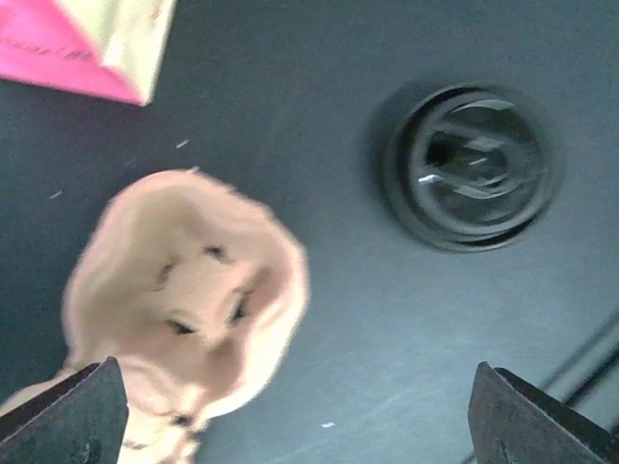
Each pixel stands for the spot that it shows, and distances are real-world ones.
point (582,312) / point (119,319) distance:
256mm
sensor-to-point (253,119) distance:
268mm
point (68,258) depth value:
255mm
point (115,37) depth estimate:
214mm
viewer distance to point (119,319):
235mm
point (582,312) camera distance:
265mm
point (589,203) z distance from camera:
272mm
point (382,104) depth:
273mm
